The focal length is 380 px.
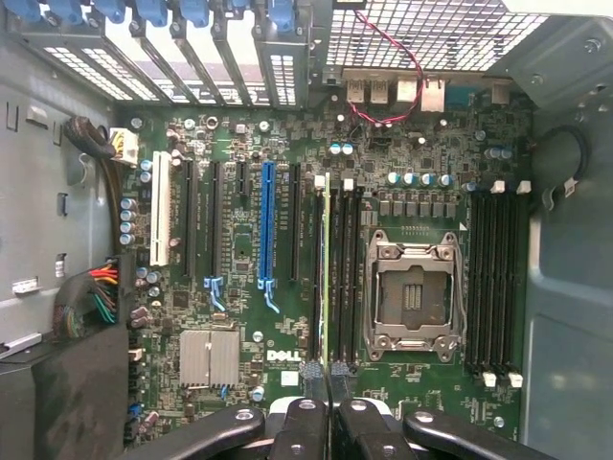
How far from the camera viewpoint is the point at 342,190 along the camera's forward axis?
289 mm

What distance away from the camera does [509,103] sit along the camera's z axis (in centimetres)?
29.5

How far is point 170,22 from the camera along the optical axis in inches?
7.23

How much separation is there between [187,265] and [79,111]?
0.421 ft

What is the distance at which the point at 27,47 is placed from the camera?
0.199 metres

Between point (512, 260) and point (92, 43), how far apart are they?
316mm

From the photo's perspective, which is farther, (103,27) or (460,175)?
(460,175)

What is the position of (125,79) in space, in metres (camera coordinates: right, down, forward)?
(-0.116, -0.101, 0.242)

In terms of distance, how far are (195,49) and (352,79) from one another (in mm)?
120

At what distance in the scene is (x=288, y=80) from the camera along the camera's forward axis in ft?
0.769

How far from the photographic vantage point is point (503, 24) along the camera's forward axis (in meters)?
0.198

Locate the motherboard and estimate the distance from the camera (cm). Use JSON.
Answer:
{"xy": [239, 154], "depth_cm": 29.5}

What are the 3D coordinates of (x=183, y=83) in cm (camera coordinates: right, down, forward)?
(-8.2, -10.1, 25.1)

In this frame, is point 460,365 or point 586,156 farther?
point 460,365

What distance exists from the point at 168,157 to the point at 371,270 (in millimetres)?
178

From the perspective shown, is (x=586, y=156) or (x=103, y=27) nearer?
(x=103, y=27)

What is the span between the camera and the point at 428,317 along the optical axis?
0.295m

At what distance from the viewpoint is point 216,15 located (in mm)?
183

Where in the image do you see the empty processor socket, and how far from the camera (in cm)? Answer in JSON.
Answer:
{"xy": [415, 297], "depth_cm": 29.5}
